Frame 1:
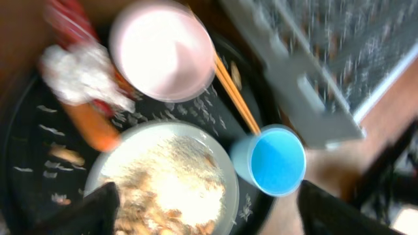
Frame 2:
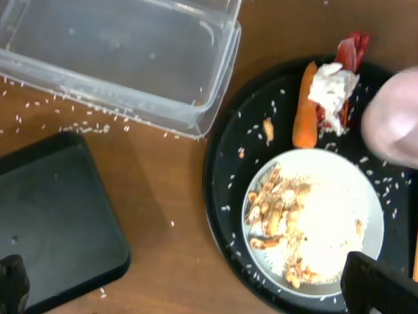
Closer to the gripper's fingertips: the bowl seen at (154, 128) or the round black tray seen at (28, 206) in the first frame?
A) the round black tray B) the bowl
B

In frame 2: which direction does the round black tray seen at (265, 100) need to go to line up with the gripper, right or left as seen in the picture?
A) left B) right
A

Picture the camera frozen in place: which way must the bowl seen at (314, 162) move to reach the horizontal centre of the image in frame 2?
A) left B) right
A

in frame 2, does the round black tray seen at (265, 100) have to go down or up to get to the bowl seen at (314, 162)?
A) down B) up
A

